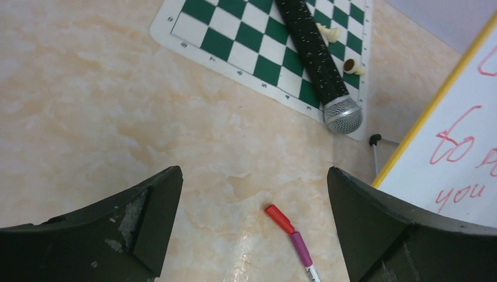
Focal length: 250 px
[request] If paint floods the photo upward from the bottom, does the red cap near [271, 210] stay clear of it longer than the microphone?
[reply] no
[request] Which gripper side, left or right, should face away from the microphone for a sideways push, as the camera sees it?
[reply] left
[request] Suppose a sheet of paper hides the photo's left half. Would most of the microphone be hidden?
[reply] no
